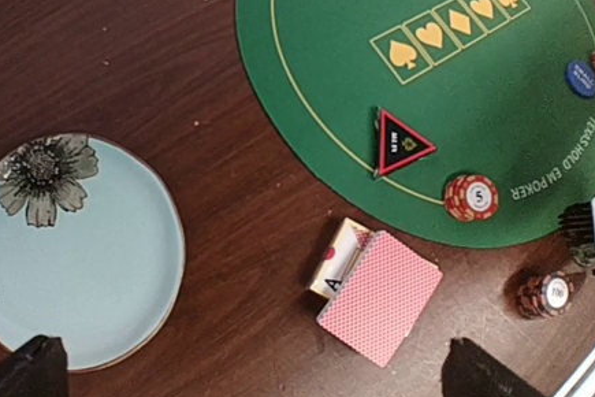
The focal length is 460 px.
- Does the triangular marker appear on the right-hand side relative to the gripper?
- Yep.
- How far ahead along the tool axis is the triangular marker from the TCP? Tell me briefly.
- The triangular marker: 29.3 centimetres.
